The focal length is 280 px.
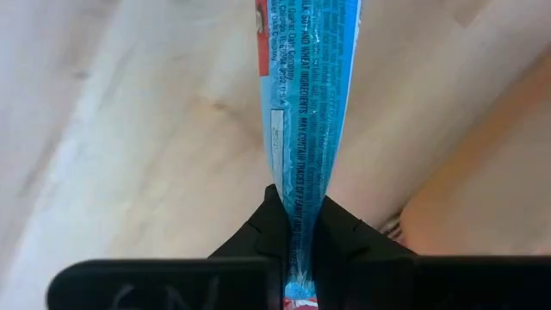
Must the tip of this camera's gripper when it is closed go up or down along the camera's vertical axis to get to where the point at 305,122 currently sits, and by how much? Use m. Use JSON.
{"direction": "up", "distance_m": 0.026}

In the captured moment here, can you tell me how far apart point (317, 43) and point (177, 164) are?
0.354 feet

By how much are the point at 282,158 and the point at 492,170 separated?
0.459ft

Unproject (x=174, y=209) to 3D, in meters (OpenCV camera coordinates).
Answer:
(-0.057, 0.031, 0.160)

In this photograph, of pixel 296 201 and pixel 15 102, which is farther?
pixel 15 102

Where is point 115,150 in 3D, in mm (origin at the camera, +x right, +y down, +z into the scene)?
(-82, -2, 145)

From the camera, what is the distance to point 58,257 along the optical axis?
0.567 feet

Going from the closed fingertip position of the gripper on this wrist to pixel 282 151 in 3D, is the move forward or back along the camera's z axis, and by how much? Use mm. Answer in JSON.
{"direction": "back", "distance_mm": 37}

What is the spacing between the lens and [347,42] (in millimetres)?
65

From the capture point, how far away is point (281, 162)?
0.242 ft

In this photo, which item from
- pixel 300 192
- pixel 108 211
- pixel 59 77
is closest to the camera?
pixel 300 192

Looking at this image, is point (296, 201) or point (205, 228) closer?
point (296, 201)

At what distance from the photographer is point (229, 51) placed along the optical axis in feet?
0.415

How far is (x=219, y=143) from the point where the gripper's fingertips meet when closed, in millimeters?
58

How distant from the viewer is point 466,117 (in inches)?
5.51

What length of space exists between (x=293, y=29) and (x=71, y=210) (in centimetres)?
16.5

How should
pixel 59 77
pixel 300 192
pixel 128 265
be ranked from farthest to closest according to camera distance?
pixel 59 77 → pixel 300 192 → pixel 128 265

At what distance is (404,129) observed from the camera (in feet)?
0.467

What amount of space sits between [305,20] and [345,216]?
5.2 centimetres

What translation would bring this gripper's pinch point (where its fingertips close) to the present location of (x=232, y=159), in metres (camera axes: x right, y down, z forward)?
(-0.032, -0.016, 0.039)

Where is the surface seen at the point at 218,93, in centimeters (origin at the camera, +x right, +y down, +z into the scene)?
(-2.7, -2.9, 13.4)

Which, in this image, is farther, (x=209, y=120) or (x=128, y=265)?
(x=209, y=120)

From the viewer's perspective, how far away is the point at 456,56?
129 millimetres

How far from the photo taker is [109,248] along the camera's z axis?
170 mm

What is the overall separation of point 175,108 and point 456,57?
0.135 m

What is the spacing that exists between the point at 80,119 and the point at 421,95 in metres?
0.168

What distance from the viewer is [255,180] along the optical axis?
0.501 ft
